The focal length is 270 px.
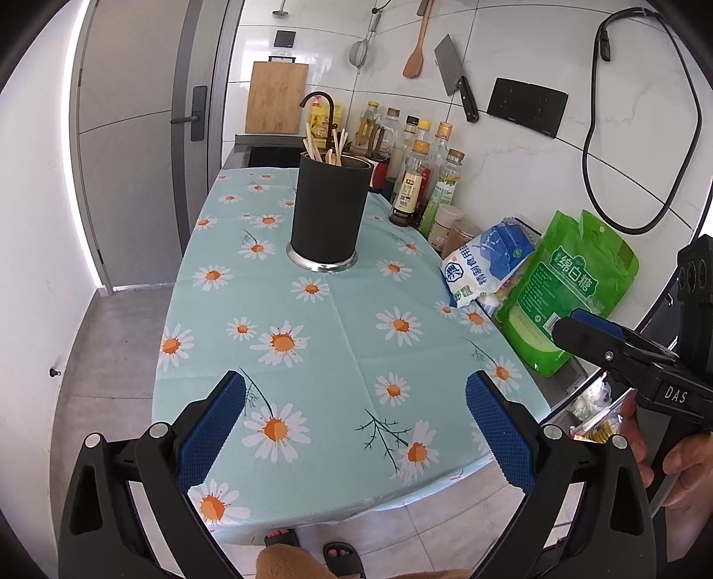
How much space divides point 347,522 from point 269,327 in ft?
3.096

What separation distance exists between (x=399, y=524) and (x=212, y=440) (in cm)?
113.8

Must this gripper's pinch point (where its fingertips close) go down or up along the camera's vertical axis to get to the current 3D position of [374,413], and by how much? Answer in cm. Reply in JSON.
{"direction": "down", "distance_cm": 8.2}

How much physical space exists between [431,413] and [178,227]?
1554 millimetres

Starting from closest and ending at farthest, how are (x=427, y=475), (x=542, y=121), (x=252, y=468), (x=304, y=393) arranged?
(x=252, y=468)
(x=427, y=475)
(x=304, y=393)
(x=542, y=121)

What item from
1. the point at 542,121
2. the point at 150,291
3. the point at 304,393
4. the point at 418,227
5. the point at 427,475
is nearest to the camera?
the point at 427,475

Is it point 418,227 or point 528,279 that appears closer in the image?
point 528,279

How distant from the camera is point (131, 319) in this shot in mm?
1220

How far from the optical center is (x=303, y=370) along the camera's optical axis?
0.285 metres

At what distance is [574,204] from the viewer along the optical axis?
0.304 metres

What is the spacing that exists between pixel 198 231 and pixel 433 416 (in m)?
0.491

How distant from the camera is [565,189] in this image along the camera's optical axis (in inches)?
12.34

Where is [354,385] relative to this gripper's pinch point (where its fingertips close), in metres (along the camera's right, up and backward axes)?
(-0.003, -0.059, -0.152)

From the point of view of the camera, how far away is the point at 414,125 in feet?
1.964

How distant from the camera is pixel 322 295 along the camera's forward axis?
0.383 metres

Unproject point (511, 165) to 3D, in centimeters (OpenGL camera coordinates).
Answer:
(28.1, 24.4, -40.5)

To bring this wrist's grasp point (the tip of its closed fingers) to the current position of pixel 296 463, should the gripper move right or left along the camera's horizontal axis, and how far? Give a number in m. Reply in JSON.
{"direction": "left", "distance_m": 0.054}

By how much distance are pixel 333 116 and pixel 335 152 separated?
829mm

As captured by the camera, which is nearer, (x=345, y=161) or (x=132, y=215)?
(x=345, y=161)

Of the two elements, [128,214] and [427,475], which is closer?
[427,475]

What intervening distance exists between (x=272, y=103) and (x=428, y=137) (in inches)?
33.29

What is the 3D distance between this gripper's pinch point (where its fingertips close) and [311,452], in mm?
142

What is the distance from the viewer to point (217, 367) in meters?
0.260

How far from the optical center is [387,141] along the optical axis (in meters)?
0.678

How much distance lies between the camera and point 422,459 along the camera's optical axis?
229 millimetres

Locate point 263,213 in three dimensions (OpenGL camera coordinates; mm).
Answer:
(-201, 179, -539)
